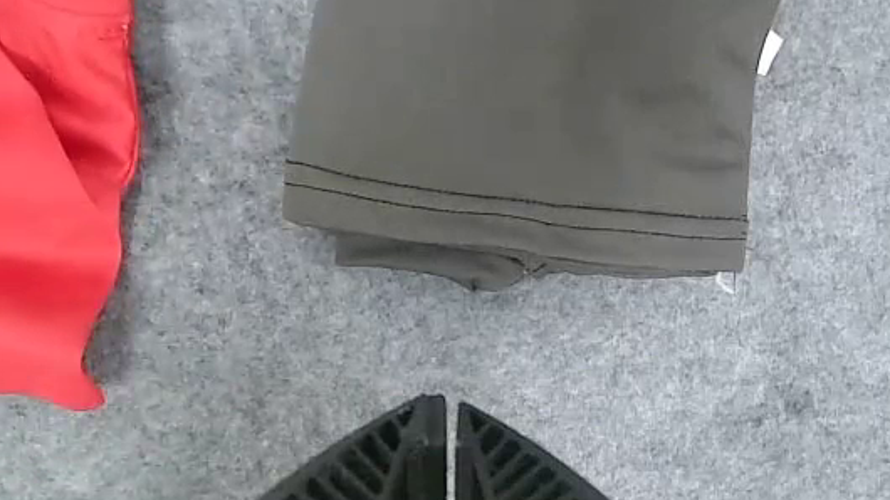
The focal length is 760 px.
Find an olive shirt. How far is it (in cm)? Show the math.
Pixel: (534, 59)
Edge pixels: (301, 91), (753, 91)
Span in pixels = 753 - 301 = 452 px
Real span: about 14.8 cm
Distance from the camera = focal length * real span / span in pixels = 760 * 14.8 / 452 = 24.9 cm
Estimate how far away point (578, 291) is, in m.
0.290
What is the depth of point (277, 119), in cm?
25.8
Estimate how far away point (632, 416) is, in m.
0.302
